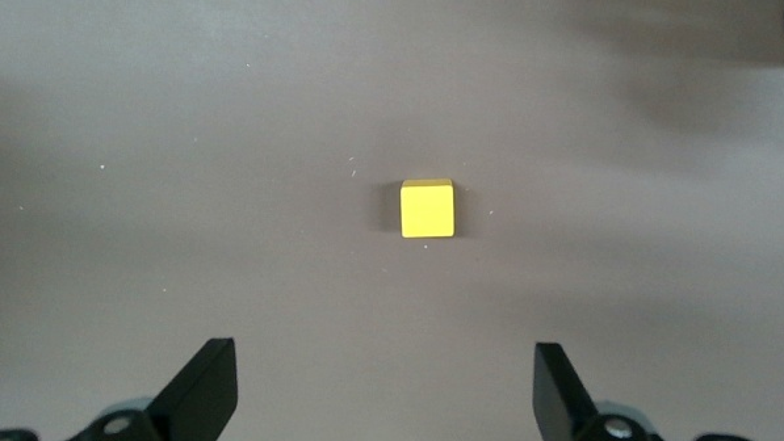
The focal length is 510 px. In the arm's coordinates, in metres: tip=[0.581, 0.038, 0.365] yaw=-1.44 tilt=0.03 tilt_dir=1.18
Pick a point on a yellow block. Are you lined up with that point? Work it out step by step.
Yellow block: at (427, 209)
Going straight down, the gripper lands at: (419, 199)
Offset right in the image: about 0.008 m
Offset up in the image: about -0.010 m
Image right, in the arm's axes = (cos(yaw), sin(yaw)) = (cos(-1.44), sin(-1.44)) = (0.130, -0.991)
Image up, in the arm's axes = (-sin(yaw), cos(yaw)) = (0.991, 0.130)
Move = offset right * image right + offset up * image up = 0.008 * (0.130, -0.991) + (-0.010) * (0.991, 0.130) = (-0.009, -0.009) m
Target = tip + move = (0.581, 0.038) + (-0.009, -0.009) = (0.572, 0.029) m
Length of the move = sqrt((-0.009)^2 + (-0.009)^2) = 0.013 m
Lined up (within 0.02 m)? 0.013 < 0.02, so yes
